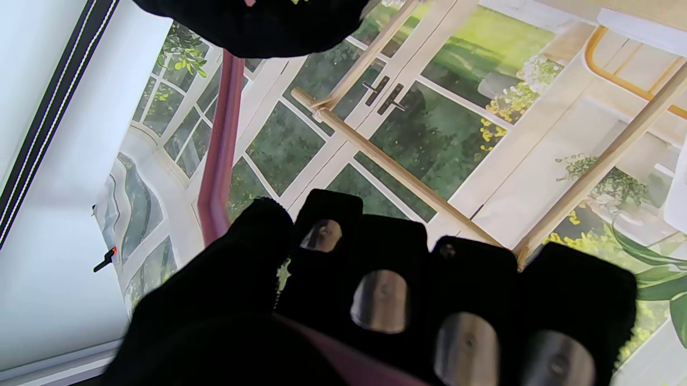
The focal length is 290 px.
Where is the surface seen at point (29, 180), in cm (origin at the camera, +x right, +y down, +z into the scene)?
(-107.7, -4.6, 96.3)

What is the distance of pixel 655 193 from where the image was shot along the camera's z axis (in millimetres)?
393

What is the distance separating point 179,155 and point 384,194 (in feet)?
2.237

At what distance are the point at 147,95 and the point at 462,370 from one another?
1299mm

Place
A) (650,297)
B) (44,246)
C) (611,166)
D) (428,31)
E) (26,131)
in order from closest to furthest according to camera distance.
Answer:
(611,166)
(650,297)
(428,31)
(26,131)
(44,246)

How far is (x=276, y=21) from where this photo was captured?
11.7cm

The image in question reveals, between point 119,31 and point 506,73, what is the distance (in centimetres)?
108.9

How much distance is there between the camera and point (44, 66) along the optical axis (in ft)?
2.795

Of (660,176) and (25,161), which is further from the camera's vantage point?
(25,161)

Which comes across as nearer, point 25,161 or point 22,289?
point 25,161

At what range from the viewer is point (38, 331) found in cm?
127.9

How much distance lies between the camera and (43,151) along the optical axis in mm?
945

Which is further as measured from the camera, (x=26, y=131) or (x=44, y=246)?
(x=44, y=246)

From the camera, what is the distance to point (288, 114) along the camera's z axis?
29.90 inches

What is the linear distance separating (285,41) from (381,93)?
54.7cm

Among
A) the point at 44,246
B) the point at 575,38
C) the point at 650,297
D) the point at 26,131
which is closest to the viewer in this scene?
the point at 650,297

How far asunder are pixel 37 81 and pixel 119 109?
0.206 meters

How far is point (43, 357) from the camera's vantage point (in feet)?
4.521

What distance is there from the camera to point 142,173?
0.966 meters

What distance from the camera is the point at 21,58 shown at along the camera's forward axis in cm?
80.9

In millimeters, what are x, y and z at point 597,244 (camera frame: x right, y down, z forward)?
(347, 71, 410)

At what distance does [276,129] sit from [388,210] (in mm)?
399

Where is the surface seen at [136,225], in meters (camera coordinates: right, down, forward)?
(-0.678, 0.098, 0.916)
